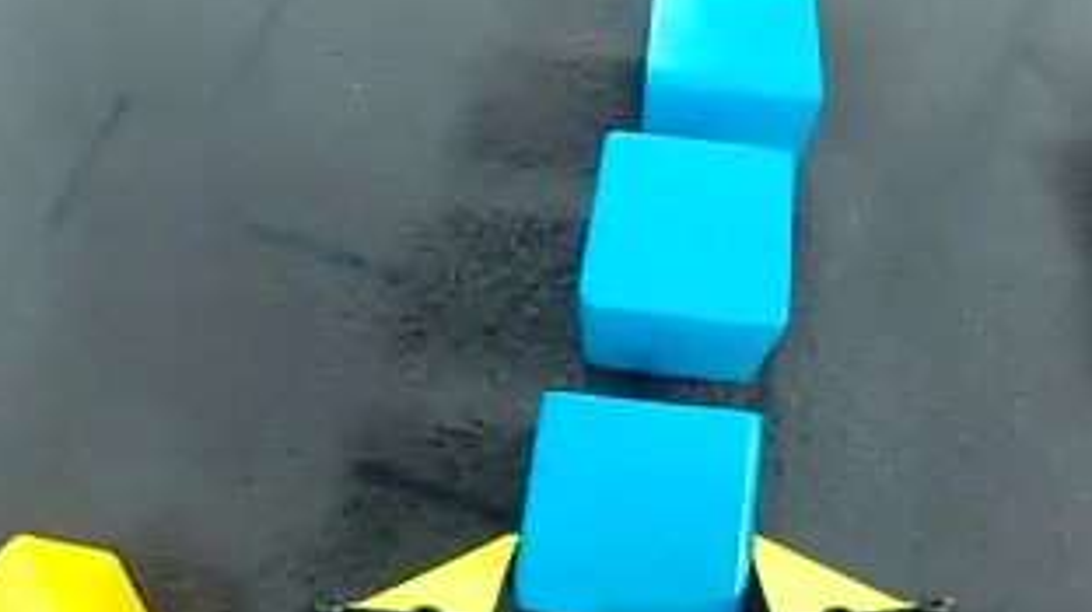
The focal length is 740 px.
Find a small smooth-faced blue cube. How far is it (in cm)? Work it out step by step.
Pixel: (729, 75)
Edges: (650, 49), (821, 68)
Span in the image = sqrt((821 - 650)^2 + (68 - 49)^2) = 172 px
Real span: about 3.0 cm
Depth = focal length * real span / span in the image = 740 * 3.0 / 172 = 12.9 cm
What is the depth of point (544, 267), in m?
0.14
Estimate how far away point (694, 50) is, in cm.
12.2
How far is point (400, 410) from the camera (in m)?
0.12
